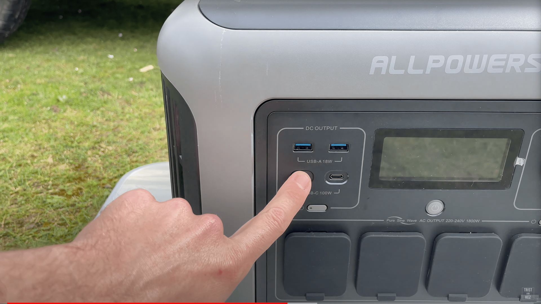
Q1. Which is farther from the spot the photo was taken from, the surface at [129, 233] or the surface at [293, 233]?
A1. surface at [293, 233]

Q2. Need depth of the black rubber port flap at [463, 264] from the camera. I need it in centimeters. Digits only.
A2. 41.0

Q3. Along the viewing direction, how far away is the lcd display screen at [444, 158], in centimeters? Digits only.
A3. 38.9

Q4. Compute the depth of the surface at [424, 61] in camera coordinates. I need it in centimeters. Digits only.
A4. 35.4

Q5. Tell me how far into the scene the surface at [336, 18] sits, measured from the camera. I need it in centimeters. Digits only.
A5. 36.0

